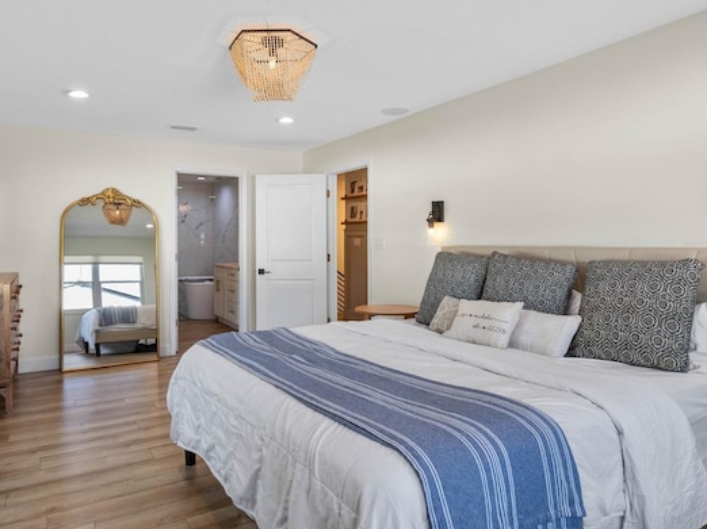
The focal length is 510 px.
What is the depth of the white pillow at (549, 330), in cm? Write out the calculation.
Endpoints: (516, 324), (573, 337)
Physical span ≈ 30.8 cm
Span in the image = sqrt((573 - 516)^2 + (337 - 324)^2) = 58 px
Depth = focal length * physical span / span in the image = 510 * 30.8 / 58 = 270.8 cm
